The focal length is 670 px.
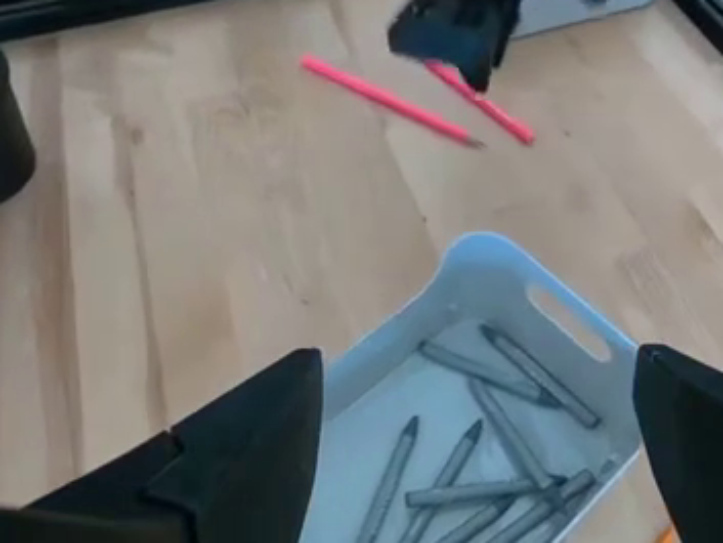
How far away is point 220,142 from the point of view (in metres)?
0.511

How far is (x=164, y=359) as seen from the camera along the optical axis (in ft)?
1.355

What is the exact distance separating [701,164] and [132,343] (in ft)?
1.364

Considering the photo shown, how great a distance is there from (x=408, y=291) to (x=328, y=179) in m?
0.112

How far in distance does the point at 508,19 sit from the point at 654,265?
0.188 m

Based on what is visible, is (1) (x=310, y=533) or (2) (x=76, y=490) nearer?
(2) (x=76, y=490)

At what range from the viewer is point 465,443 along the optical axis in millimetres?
366

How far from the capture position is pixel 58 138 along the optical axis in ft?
1.718

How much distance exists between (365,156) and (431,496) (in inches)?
9.97

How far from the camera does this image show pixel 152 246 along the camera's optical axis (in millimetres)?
460

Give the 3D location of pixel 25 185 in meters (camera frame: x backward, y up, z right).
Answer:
(-0.498, 0.063, -0.243)

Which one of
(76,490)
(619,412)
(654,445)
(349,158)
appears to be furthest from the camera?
(349,158)

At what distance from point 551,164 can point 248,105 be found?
242 mm

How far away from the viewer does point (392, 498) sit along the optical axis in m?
0.355

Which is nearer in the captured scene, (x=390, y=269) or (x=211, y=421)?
(x=211, y=421)

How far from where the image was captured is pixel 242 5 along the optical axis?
60.6cm

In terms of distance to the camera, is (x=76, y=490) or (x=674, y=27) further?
(x=674, y=27)

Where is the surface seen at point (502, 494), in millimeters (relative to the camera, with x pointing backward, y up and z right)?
(-352, -120, 76)

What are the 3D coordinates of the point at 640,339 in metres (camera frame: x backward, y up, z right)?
(-0.399, -0.042, 0.173)

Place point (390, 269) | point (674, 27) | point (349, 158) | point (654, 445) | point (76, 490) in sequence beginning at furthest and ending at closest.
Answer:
point (674, 27) > point (349, 158) > point (390, 269) > point (654, 445) > point (76, 490)

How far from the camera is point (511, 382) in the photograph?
382 mm

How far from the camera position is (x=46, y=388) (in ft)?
1.339

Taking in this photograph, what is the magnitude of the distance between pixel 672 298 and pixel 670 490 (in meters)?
0.360
